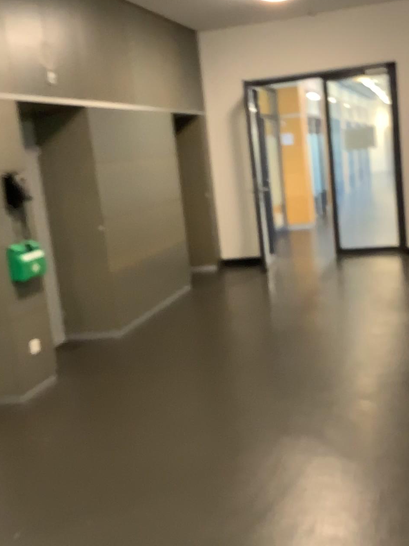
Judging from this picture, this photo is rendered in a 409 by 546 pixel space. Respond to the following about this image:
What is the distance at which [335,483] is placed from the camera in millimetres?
3180

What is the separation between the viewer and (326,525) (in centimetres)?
285

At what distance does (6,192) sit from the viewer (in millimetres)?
4877

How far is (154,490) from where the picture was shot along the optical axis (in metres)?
3.35

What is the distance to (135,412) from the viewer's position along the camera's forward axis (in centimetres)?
441

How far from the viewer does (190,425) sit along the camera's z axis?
409 centimetres

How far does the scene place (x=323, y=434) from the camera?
371cm

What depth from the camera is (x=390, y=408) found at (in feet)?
12.9

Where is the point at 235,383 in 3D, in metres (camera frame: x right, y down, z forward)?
(0.21, 0.74, 4.69)

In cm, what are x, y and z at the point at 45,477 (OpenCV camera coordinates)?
(-82, 105, 365)

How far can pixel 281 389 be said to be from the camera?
4.45 metres
